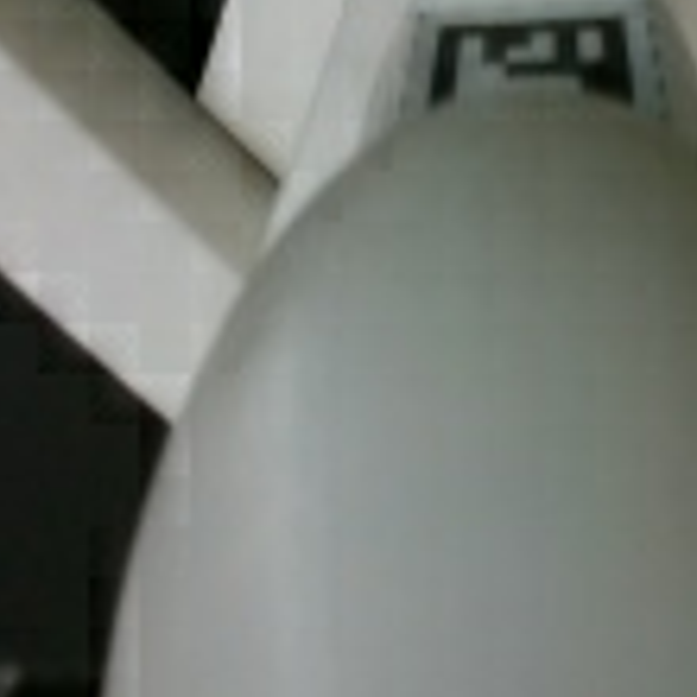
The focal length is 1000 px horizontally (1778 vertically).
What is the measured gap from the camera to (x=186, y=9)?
19.2 centimetres

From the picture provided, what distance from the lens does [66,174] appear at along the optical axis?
0.551 feet

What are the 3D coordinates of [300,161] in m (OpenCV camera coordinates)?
(-0.006, -0.014, 0.131)

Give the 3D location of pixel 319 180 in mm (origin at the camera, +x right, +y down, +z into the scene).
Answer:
(-4, -12, 131)

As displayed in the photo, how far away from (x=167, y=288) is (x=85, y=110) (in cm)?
2.1

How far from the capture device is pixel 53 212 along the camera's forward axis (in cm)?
17.0

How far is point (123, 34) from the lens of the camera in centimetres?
18.5

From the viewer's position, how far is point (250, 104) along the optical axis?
18.4 centimetres

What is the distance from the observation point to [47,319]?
210 mm

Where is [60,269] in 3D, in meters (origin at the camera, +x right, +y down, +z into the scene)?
(-0.047, -0.008, 0.172)

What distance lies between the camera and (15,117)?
0.166m

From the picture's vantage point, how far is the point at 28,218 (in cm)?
17.0

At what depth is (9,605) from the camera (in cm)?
22.8
